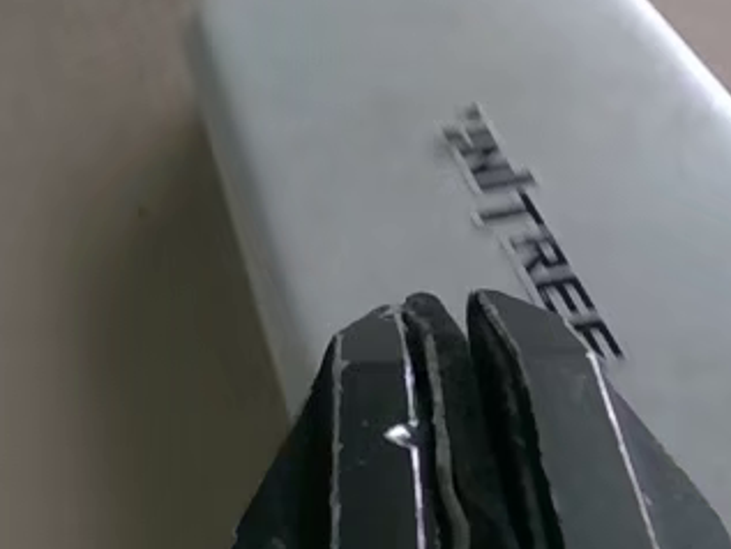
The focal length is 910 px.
What distance is there between the spot at pixel x=287, y=229 and the spot at pixel x=287, y=206? (in centimetres)
Approx. 0.4 centimetres
Depth of the spot at pixel x=287, y=229 from the viewer? (in centimetres)
Approx. 13.4 centimetres
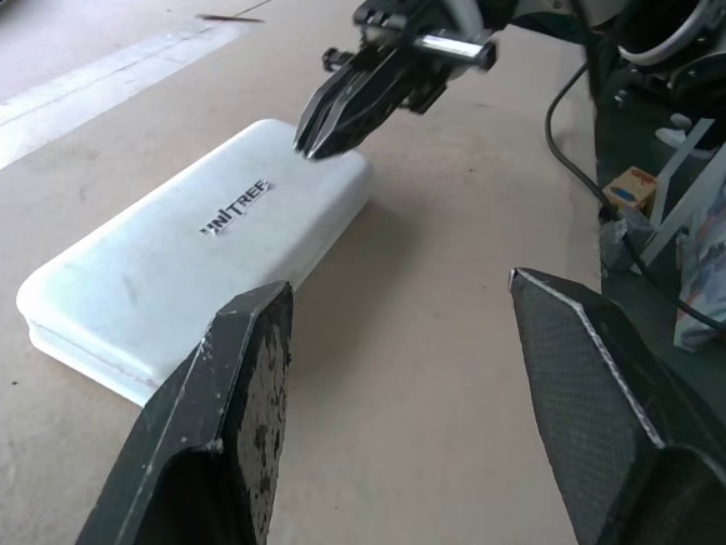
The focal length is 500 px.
What distance is there between the spot at pixel x=587, y=160 and the spot at pixel x=420, y=489? (in centimetres)
Approx. 33.5 centimetres
Depth of the spot at pixel x=163, y=51 from the viewer? (in centimetres)
Approx. 41.6 centimetres
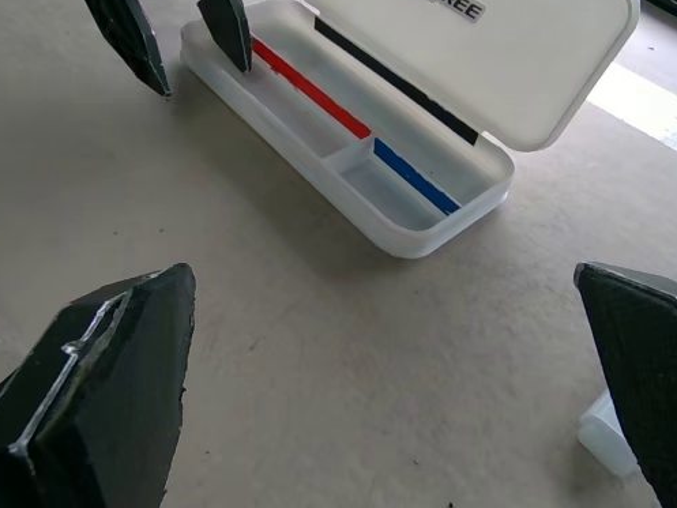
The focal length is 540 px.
What distance is there between the spot at pixel x=545, y=379 and the spot at pixel x=590, y=486? (in centimetres)
Approx. 4.0 centimetres
Depth of the spot at pixel x=30, y=33 from the viewer? (in centimetres)
Approx. 30.3 centimetres
